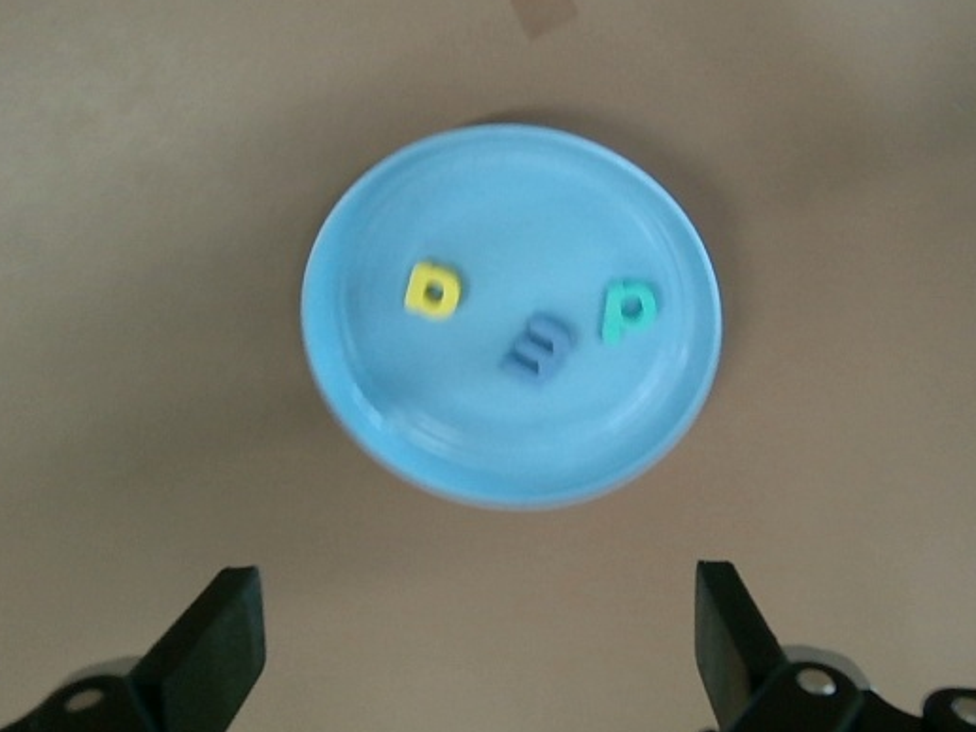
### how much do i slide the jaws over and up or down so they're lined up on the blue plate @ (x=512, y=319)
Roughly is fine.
Move 0 centimetres to the right and 4 centimetres up.

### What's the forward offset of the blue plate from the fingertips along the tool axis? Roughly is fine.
I'd say 20 centimetres.

